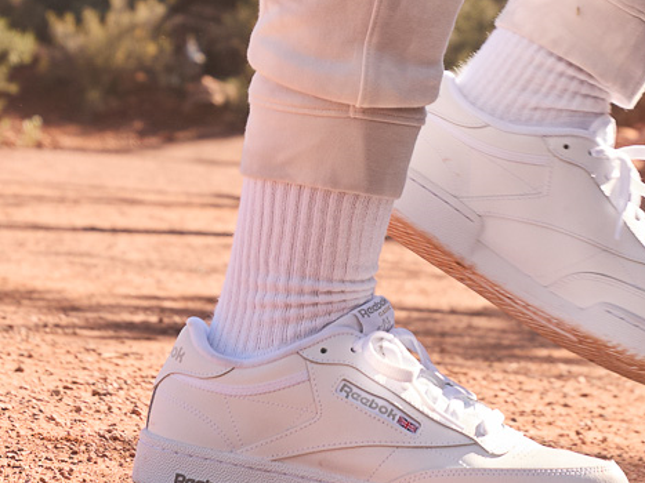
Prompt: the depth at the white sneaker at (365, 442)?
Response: Around 114.5cm.

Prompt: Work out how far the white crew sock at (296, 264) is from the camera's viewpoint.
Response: Around 114.0cm.

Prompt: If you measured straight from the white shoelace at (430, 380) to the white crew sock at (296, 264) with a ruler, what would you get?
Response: Around 11.6cm.

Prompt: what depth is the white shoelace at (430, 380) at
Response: Around 119.3cm.

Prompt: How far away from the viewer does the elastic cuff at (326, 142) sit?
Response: Around 109.6cm.

